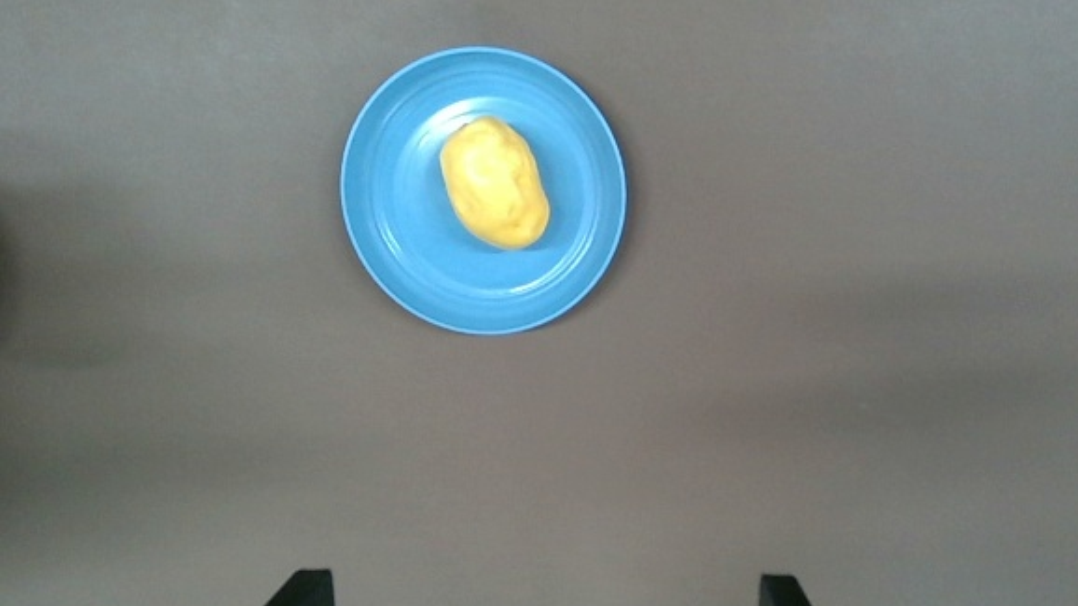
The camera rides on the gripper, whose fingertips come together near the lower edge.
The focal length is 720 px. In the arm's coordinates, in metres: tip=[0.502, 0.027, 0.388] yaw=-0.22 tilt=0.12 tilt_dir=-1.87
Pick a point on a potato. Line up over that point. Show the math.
Potato: pixel (487, 161)
Where the gripper would land: (586, 290)
Gap right in the picture ~ -0.061 m
Gap up in the picture ~ 0.091 m
Picture right, in the arm's axes = (cos(yaw), sin(yaw)) = (cos(-0.22), sin(-0.22)) = (0.976, -0.218)
Picture up, in the arm's axes = (-sin(yaw), cos(yaw)) = (0.218, 0.976)
Move = gap right * picture right + gap up * picture up = -0.061 * (0.976, -0.218) + 0.091 * (0.218, 0.976) = (-0.040, 0.102) m
New position = tip + move = (0.502, 0.027) + (-0.040, 0.102) = (0.462, 0.129) m
Distance to move = sqrt((-0.040)**2 + 0.102**2) = 0.110 m
Lined up to begin with (within 0.02 m)? 0.110 >= 0.02, so no
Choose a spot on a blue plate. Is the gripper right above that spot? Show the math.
Blue plate: pixel (457, 282)
Where the gripper would land: (586, 290)
Gap right in the picture ~ -0.095 m
Gap up in the picture ~ 0.003 m
Picture right, in the arm's axes = (cos(yaw), sin(yaw)) = (cos(-0.22), sin(-0.22)) = (0.976, -0.218)
Picture up, in the arm's axes = (-sin(yaw), cos(yaw)) = (0.218, 0.976)
Move = gap right * picture right + gap up * picture up = -0.095 * (0.976, -0.218) + 0.003 * (0.218, 0.976) = (-0.092, 0.024) m
New position = tip + move = (0.502, 0.027) + (-0.092, 0.024) = (0.410, 0.051) m
Distance to move = sqrt((-0.092)**2 + 0.024**2) = 0.095 m
Lined up (within 0.02 m)? 0.095 >= 0.02, so no
